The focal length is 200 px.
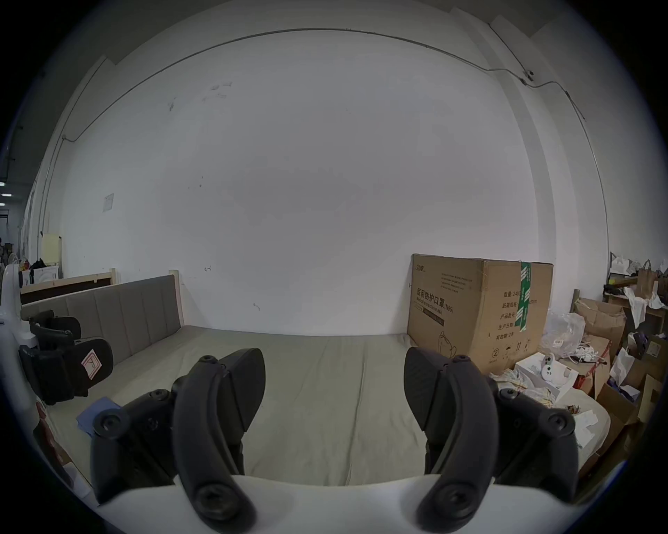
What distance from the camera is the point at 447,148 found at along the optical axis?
1.05m

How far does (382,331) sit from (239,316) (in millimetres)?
893

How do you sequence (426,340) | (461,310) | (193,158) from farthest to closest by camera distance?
(193,158)
(426,340)
(461,310)

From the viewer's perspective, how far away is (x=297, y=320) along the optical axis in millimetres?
1128

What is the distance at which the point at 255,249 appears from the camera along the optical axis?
1.09 m

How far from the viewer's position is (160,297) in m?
0.87

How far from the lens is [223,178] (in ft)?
3.40

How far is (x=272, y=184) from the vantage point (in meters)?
1.06

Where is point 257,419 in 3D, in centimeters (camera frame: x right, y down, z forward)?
(-22.9, 45.5, 44.6)

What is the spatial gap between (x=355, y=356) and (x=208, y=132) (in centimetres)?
170.0

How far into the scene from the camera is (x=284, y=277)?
1107 millimetres

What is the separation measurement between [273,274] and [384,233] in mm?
684

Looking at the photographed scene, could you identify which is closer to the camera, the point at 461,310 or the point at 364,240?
the point at 461,310

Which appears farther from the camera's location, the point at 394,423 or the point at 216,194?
the point at 216,194

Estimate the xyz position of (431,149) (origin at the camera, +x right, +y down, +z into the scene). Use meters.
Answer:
(0.648, -0.782, 1.058)

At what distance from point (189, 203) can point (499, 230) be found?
7.158ft

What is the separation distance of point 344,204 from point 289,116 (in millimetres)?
717

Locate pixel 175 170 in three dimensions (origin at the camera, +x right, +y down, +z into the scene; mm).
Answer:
(-1129, -690, 1001)

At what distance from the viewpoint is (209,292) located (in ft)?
3.58

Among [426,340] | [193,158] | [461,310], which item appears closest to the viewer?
[461,310]

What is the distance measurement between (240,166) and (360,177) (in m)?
0.75

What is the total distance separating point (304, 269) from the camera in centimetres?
110.9
